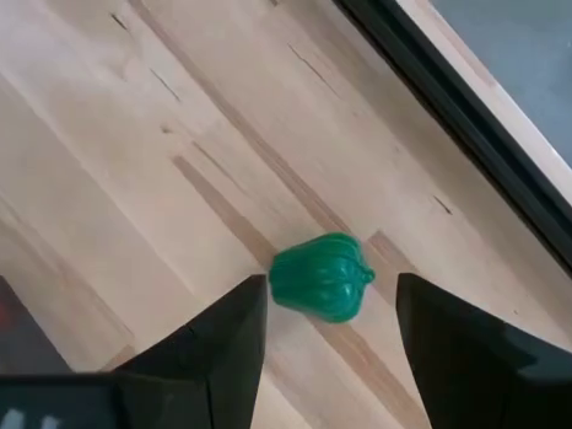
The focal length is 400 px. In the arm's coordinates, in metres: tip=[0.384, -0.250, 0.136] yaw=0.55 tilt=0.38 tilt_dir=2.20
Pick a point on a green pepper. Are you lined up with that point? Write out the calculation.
Green pepper: at (320, 272)
Spot straight below the gripper: (327, 262)
Error right in the image ≈ -0.003 m
Error up in the image ≈ -0.004 m
Image right, in the arm's axes = (cos(yaw), sin(yaw)) = (cos(0.55), sin(0.55)) = (0.853, 0.523)
Image up, in the arm's axes = (-sin(yaw), cos(yaw)) = (-0.523, 0.853)
Move = error right · image right + error up · image up = -0.003 · (0.853, 0.523) + (-0.004) · (-0.523, 0.853) = (0.000, -0.005) m
Goal = tip + move = (0.384, -0.250) + (0.000, -0.005) = (0.384, -0.255) m
Length of the move = √(0.000² + (-0.005)²) = 0.005 m
Lined up (within 0.02 m)? 0.005 < 0.02, so yes
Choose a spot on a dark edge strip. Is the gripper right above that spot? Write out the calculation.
Dark edge strip: at (437, 86)
Spot straight below the gripper: (327, 262)
Error right in the image ≈ 0.065 m
Error up in the image ≈ 0.101 m
Image right, in the arm's axes = (cos(yaw), sin(yaw)) = (cos(0.55), sin(0.55)) = (0.853, 0.523)
Image up, in the arm's axes = (-sin(yaw), cos(yaw)) = (-0.523, 0.853)
Move = error right · image right + error up · image up = 0.065 · (0.853, 0.523) + 0.101 · (-0.523, 0.853) = (0.003, 0.120) m
Goal = tip + move = (0.384, -0.250) + (0.003, 0.120) = (0.387, -0.130) m
Length of the move = √(0.003² + 0.120²) = 0.120 m
Lined up (within 0.02 m)? 0.120 ≥ 0.02, so no
